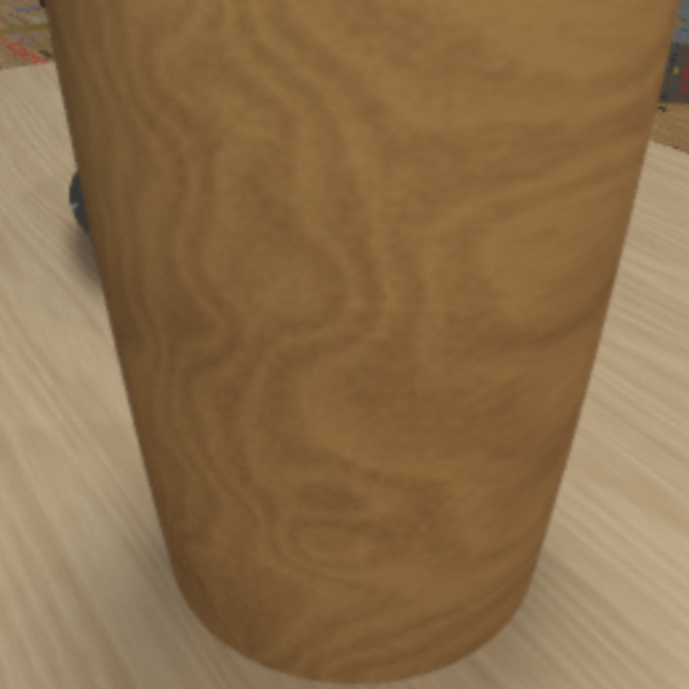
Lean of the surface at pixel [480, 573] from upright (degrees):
4
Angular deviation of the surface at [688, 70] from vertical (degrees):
0
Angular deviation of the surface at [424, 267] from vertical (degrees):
2
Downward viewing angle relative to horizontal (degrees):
33
